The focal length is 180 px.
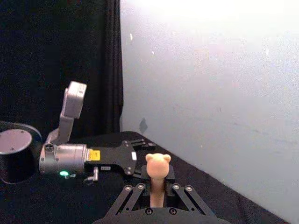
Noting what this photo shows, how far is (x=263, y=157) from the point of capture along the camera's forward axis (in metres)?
0.44

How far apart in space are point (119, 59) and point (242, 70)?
2.181 ft

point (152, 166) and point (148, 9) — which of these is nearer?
point (152, 166)

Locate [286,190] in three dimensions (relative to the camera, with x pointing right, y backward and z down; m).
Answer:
(0.304, -0.401, 0.172)

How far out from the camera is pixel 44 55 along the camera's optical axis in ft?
2.77

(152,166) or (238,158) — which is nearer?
(152,166)

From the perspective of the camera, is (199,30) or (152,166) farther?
(199,30)

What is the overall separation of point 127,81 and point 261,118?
67.0 cm

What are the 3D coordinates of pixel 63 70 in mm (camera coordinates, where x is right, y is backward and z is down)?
(-414, -895, -205)

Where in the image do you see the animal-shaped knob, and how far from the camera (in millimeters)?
(158,163), 137 millimeters

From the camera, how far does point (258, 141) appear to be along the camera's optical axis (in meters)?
0.44

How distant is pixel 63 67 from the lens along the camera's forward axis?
89.2 centimetres

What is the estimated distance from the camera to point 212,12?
1.687ft

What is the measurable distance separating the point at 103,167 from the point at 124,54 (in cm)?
73.4

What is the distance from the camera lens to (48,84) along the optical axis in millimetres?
877

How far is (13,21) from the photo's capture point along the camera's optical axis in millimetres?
762

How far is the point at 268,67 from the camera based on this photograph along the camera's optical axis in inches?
16.15

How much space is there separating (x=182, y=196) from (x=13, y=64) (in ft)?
3.09
